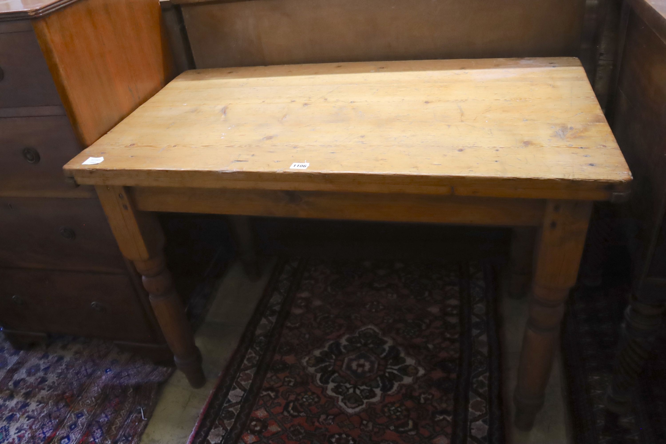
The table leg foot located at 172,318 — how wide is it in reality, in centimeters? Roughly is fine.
Close to 8 centimeters.
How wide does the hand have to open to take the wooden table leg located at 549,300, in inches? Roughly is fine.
Something like 3 inches.
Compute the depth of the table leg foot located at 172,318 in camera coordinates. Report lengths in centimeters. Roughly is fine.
Its depth is about 206 centimeters.
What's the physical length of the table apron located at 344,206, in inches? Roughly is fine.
38 inches or so.
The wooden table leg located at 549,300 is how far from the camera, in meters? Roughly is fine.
Somewhere near 1.71 meters.
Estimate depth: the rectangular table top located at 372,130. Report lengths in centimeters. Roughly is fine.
172 centimeters or so.
